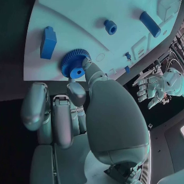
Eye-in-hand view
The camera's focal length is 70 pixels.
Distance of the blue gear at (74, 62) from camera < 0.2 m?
yes
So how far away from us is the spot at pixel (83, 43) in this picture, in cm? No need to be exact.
11 cm
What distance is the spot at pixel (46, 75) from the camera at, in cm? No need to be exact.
12 cm
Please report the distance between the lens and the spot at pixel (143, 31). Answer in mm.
130 mm
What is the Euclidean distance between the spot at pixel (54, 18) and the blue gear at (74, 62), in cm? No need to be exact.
7 cm
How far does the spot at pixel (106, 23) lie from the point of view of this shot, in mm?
74 mm
